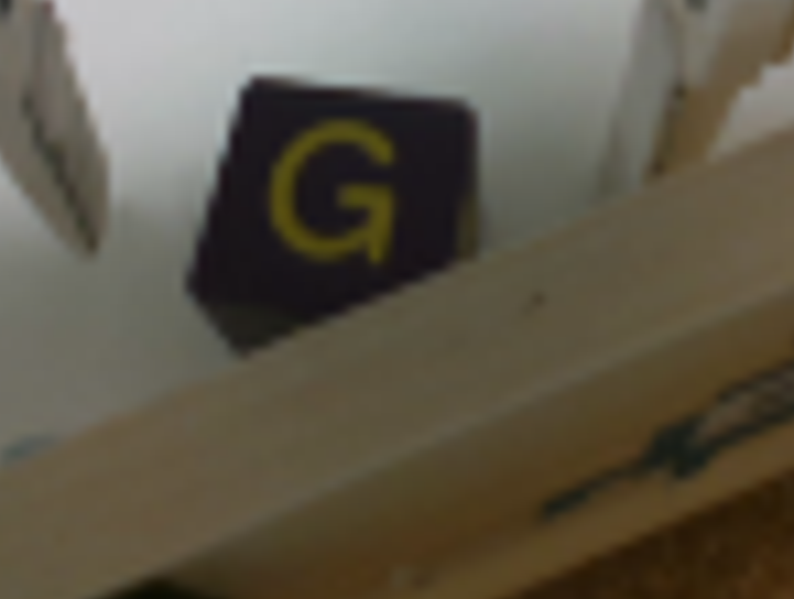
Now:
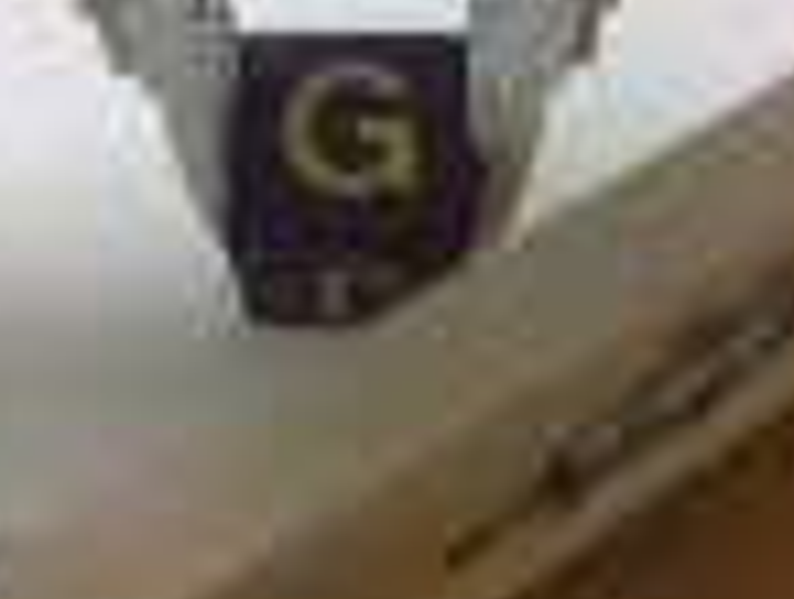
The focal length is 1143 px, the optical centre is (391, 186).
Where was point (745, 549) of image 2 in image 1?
out of view
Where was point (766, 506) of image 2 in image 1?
out of view
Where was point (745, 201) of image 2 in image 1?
out of view
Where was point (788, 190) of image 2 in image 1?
out of view
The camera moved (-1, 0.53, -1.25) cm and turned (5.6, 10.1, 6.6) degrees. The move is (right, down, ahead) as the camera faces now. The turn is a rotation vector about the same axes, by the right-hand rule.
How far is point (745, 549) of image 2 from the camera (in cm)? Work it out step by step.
Match in image 1: out of view, so can't triangulate
Depth ≈ 30.7 cm
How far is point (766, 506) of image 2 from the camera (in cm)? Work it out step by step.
Match in image 1: out of view, so can't triangulate
Depth ≈ 31.1 cm
